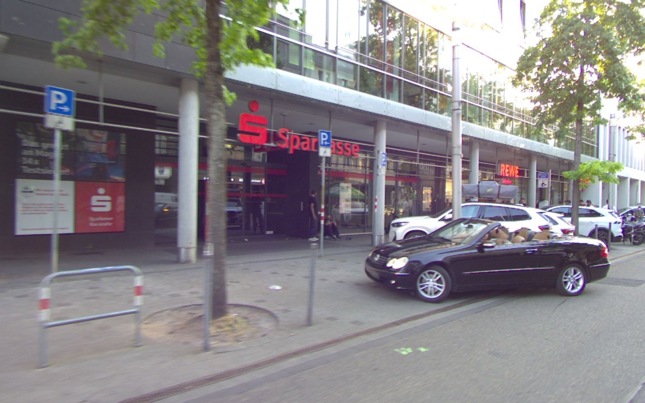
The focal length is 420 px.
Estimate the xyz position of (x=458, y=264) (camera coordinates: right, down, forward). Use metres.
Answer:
(2.25, 1.00, 6.91)

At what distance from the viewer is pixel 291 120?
13649mm

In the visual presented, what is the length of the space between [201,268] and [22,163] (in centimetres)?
498

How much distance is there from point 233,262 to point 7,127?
587 cm

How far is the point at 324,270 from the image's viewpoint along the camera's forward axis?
883 cm

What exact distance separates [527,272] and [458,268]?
1.44 meters

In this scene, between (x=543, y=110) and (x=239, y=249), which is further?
(x=543, y=110)

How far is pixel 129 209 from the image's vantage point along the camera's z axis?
11108 mm

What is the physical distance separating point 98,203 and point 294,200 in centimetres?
717

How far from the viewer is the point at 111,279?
7.31 metres

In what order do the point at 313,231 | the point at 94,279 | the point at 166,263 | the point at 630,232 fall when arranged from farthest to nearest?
the point at 630,232 → the point at 313,231 → the point at 166,263 → the point at 94,279

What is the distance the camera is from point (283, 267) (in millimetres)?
9041

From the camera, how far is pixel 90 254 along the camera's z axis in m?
10.0

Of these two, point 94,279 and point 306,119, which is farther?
point 306,119

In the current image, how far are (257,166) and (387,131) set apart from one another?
5031mm

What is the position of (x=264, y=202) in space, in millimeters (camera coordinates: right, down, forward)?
(-2172, 29, 15646)

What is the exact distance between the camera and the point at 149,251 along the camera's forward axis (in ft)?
35.0

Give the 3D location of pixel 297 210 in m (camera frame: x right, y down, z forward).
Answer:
(-0.97, 0.34, 15.97)

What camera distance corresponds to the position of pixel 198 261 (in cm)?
939

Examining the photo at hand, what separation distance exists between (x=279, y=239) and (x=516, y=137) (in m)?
12.4

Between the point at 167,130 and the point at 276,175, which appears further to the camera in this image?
the point at 276,175

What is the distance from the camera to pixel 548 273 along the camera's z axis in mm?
7314

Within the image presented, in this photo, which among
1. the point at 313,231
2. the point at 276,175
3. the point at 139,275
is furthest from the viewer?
the point at 276,175
